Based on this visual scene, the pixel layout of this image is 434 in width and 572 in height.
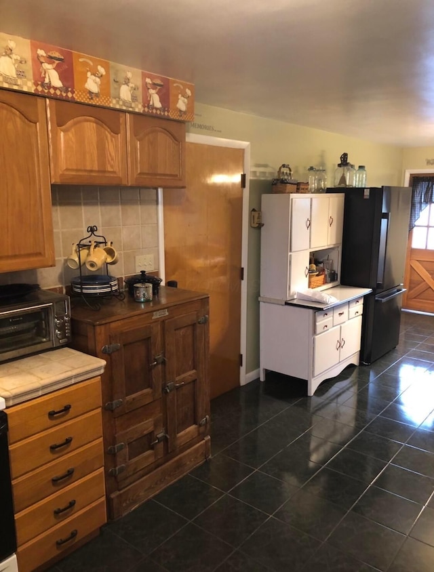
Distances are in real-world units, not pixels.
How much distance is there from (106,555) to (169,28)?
2.30 m

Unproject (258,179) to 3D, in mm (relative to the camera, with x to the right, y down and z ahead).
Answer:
(353, -904, 3854)

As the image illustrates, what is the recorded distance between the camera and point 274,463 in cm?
282

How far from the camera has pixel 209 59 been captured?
221cm

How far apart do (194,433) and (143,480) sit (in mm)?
436

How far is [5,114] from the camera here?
1.85 m

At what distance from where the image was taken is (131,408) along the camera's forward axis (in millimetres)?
2322

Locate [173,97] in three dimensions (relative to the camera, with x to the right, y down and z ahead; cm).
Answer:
(-24, -105, 255)

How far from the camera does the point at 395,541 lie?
2.17 metres

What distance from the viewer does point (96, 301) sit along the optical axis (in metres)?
2.46

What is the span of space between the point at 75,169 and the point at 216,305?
1803 millimetres

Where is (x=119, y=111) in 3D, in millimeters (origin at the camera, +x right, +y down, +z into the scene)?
(-494, -879, 2293)

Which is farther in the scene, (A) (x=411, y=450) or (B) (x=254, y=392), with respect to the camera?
(B) (x=254, y=392)

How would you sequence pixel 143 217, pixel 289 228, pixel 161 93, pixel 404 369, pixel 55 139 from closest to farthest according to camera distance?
pixel 55 139 → pixel 161 93 → pixel 143 217 → pixel 289 228 → pixel 404 369

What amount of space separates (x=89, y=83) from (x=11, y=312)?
3.67 ft

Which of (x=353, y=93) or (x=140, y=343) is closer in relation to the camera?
(x=140, y=343)

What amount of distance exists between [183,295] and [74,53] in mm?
1320

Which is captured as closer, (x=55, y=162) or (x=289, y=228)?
(x=55, y=162)

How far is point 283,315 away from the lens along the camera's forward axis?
384 centimetres

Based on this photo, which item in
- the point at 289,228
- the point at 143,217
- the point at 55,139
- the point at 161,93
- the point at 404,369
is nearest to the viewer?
the point at 55,139

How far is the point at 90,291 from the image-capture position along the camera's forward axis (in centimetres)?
239

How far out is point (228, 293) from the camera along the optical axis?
376 cm

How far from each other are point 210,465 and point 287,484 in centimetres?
49
